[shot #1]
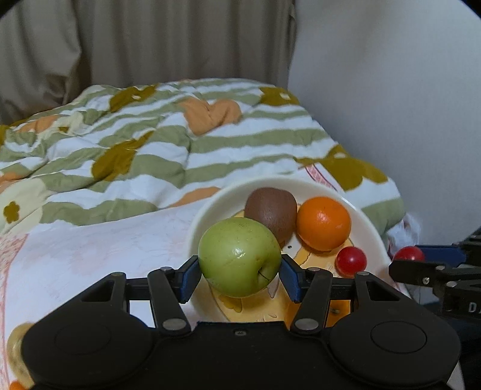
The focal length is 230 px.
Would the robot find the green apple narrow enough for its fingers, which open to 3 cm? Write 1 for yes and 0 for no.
0
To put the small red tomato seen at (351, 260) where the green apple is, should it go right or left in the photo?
left
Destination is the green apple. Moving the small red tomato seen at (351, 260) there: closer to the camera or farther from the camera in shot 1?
closer
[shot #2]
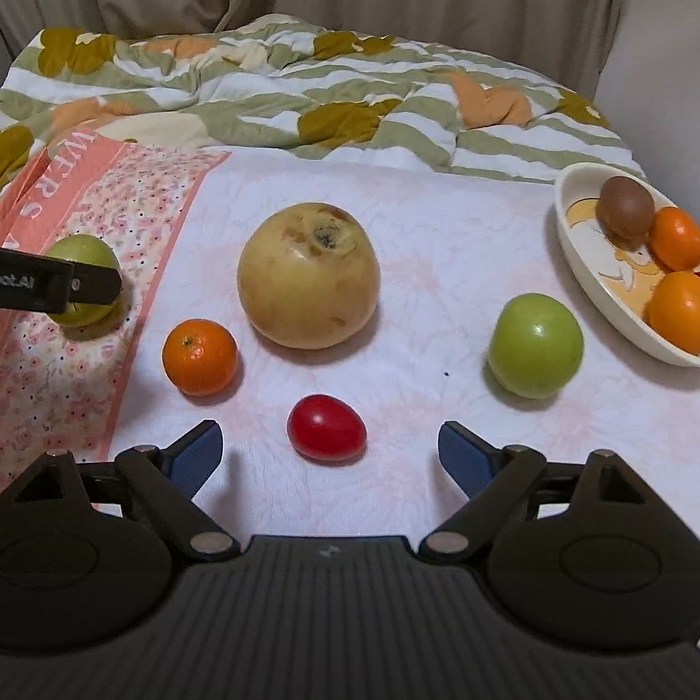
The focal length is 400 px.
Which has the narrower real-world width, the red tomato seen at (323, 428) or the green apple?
the red tomato
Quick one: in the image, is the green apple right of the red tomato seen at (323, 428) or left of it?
right
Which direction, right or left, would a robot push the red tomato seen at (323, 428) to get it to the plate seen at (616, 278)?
right
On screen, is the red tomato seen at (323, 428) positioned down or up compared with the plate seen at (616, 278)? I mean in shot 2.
down
